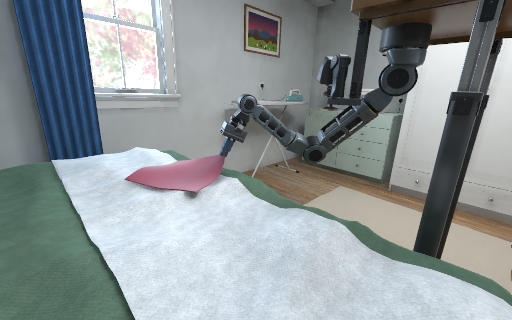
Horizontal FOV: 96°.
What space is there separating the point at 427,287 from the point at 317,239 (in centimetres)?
20.3

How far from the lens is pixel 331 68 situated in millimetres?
791

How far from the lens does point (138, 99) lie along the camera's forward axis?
6.201 feet

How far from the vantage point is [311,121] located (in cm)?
309.3

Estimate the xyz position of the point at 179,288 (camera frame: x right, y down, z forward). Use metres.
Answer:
(-0.132, 0.222, 0.404)

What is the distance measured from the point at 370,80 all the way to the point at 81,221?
327.2 cm

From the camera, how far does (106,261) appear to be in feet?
1.45

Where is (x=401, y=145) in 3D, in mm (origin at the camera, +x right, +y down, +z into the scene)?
(1457, -145, 2343)

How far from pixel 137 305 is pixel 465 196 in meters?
2.66

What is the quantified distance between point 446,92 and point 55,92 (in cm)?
295.6

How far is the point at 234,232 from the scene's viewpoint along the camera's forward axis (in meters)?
0.60

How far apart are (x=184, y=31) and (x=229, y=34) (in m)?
0.51

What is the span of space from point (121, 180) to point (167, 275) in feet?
1.78

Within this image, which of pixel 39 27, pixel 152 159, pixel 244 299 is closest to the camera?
pixel 244 299

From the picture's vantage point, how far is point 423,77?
2129 mm

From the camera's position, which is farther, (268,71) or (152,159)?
(268,71)

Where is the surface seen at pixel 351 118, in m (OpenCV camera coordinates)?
(0.371, -0.161, 0.909)

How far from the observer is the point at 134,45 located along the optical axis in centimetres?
424.8

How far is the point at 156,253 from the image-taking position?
1.528 ft

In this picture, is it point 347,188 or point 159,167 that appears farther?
point 347,188

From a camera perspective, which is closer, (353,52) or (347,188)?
(347,188)

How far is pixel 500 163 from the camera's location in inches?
73.91

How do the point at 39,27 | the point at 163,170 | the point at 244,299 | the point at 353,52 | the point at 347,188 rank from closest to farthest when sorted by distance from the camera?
the point at 244,299, the point at 163,170, the point at 39,27, the point at 347,188, the point at 353,52
